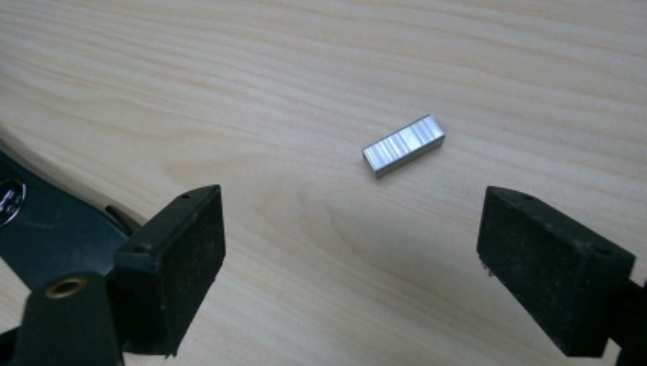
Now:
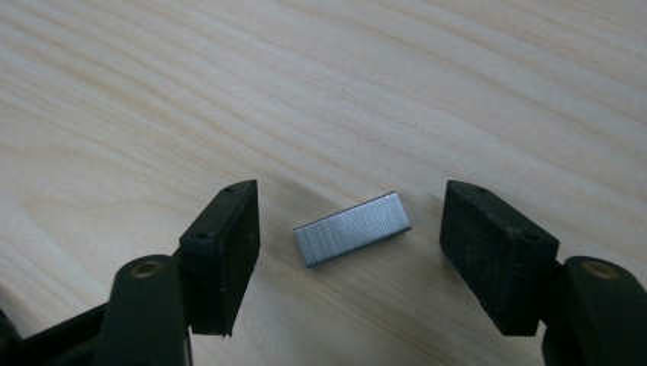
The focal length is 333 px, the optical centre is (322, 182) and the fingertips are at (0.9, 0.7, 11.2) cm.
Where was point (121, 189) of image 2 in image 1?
[233, 151]
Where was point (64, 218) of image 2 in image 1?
[196, 176]
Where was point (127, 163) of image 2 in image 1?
[235, 133]
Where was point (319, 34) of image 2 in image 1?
[358, 30]
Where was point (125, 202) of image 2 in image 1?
[237, 158]
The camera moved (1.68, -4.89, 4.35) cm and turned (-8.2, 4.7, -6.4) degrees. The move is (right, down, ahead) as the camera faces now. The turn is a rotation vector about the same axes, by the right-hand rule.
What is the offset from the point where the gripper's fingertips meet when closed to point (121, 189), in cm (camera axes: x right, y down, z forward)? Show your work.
In image 1: (233, 151)
Lens distortion: small
With the camera's turn undone = (233, 151) rotated by (8.2, -4.7, 6.4) degrees = (207, 89)
Disparity in y = 89 - 189 = -100 px
Pixels from centre = 89 - 182 = -93 px
Depth = (focal length · move down - pixels from centre · move ahead) / disparity = (333 · (-4.89) - (-93) · 4.35) / (-100) = (-1628.37 - (-404.55)) / (-100) = -1223.82 / (-100) = 12.2 cm
Right of the camera = (x - centre x) · depth / focal length = (121 - 322) · 12.2 / 333 = -7.4 cm
Down from the camera = (y - centre y) · depth / focal length = (189 - 182) · 12.2 / 333 = 0.3 cm
Offset = (right, down, depth) - fingertips = (-7.4, 0.3, 12.2) - (0.9, 0.7, 11.2) = (-8.3, -0.4, 1.0) cm
Between the fingers? no
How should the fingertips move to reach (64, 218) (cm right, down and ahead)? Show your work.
In image 1: (196, 176)
Lens distortion: small
With the camera's turn undone = (196, 176) rotated by (8.2, -4.7, 6.4) degrees = (166, 110)
Disparity in y = 110 - 218 = -108 px
Pixels from centre = 110 - 182 = -72 px
Depth = (focal length · move down - pixels from centre · move ahead) / disparity = (333 · (-4.89) - (-72) · 4.35) / (-108) = (-1628.37 - (-313.2)) / (-108) = -1315.17 / (-108) = 12.2 cm
Right of the camera = (x - centre x) · depth / focal length = (64 - 322) · 12.2 / 333 = -9.5 cm
Down from the camera = (y - centre y) · depth / focal length = (218 - 182) · 12.2 / 333 = 1.3 cm
Offset = (right, down, depth) - fingertips = (-9.5, 1.3, 12.2) - (0.9, 0.7, 11.2) = (-10.4, 0.6, 1.0) cm
Between the fingers? no
